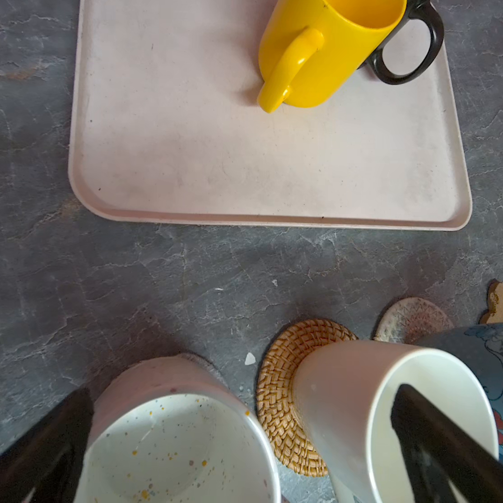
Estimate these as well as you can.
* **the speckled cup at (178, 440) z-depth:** 20 cm
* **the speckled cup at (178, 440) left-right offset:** left 4 cm
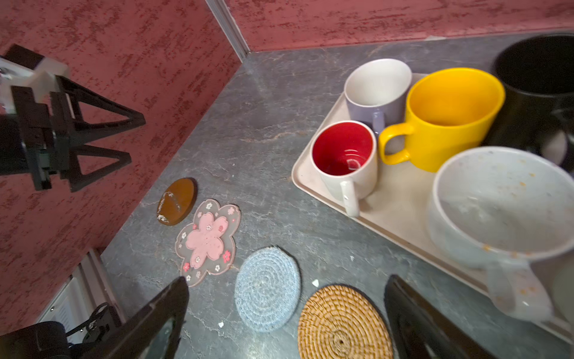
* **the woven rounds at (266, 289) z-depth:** 30 cm
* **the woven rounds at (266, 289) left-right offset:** left 2 cm
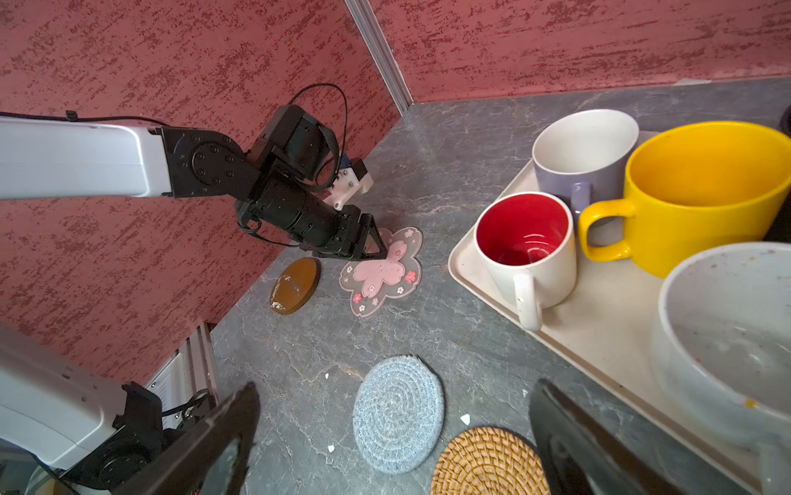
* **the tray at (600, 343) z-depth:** 24 cm
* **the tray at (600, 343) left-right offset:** right 19 cm
